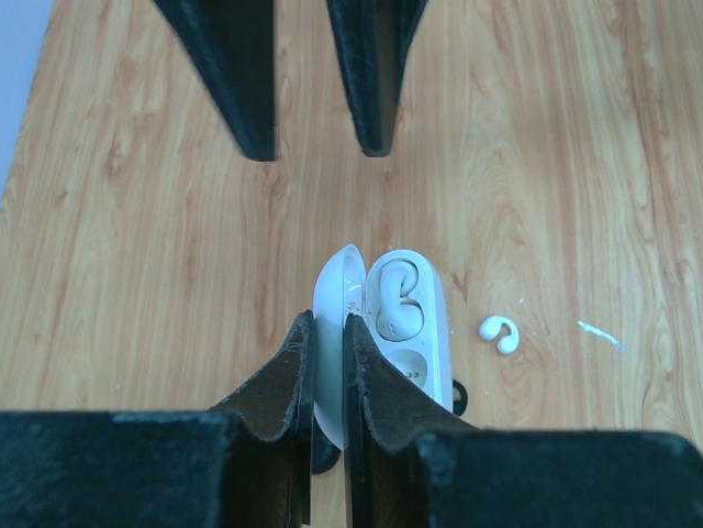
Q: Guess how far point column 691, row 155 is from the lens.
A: ~0.346 metres.
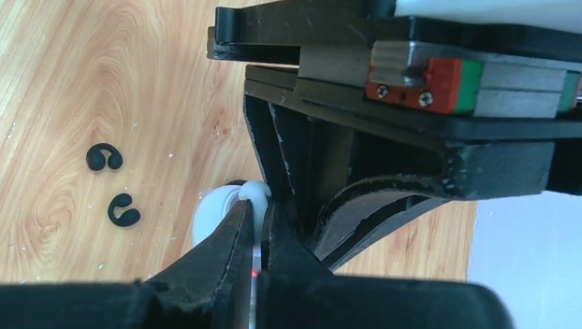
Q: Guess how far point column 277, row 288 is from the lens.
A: ~0.034 metres.
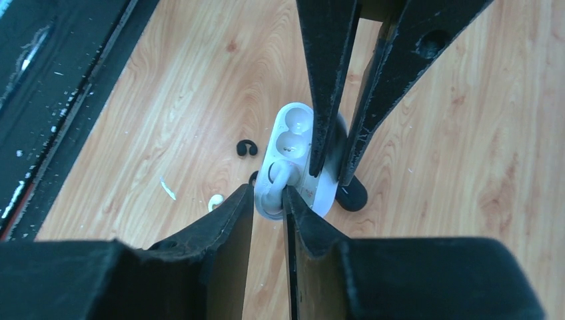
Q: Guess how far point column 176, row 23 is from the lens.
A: ~0.392 metres.
